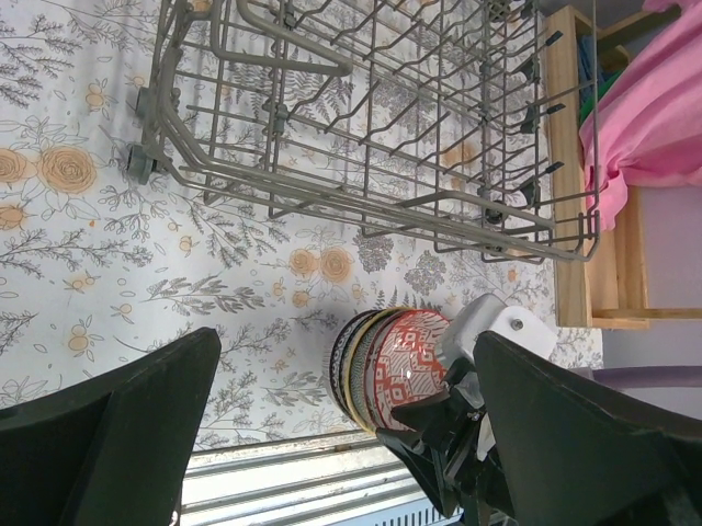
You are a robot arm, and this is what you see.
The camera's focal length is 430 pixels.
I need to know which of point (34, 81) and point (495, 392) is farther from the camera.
point (34, 81)
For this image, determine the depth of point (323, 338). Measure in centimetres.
about 46cm
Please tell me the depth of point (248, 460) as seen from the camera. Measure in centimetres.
about 40cm
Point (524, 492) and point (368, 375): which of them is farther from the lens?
point (368, 375)
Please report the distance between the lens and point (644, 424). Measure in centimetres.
about 6cm
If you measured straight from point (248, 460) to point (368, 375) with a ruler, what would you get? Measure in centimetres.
about 15cm
